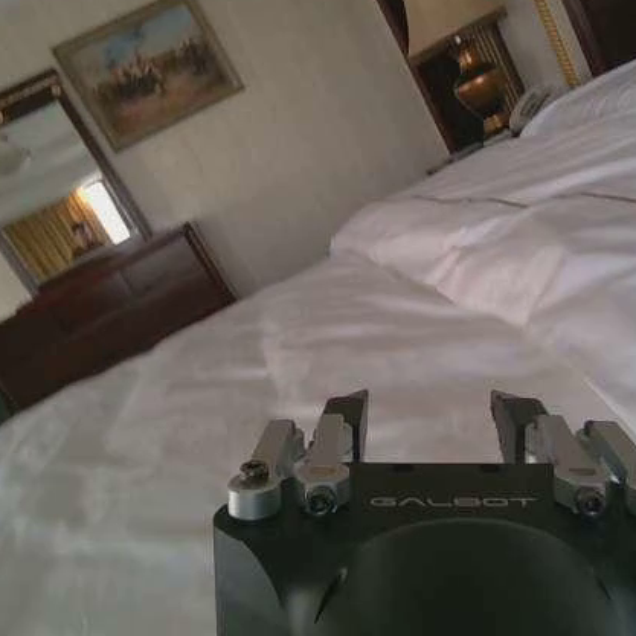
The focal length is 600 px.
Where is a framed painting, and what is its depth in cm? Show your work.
Location: (148, 49)
Opposite edges: (83, 101), (214, 35)
Span in the image = sqrt((214 - 83)^2 + (101 - 35)^2) = 147 px
True span: about 79.9 cm
Depth = focal length * true span / span in the image = 600 * 79.9 / 147 = 326.1 cm
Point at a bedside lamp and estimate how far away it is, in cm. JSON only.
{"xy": [449, 3], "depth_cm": 227.9}
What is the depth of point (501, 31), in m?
2.552
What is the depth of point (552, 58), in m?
2.302
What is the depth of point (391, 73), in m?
3.670
